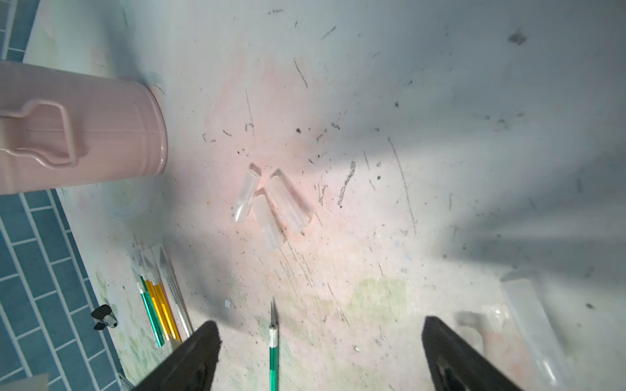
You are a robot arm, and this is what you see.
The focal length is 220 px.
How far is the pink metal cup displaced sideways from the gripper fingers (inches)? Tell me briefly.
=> 7.1 inches to the left or so.
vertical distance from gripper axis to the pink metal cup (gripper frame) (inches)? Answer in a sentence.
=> Moving 2.4 inches up aligns it.
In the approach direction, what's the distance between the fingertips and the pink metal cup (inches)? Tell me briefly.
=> About 4.4 inches, forward only.
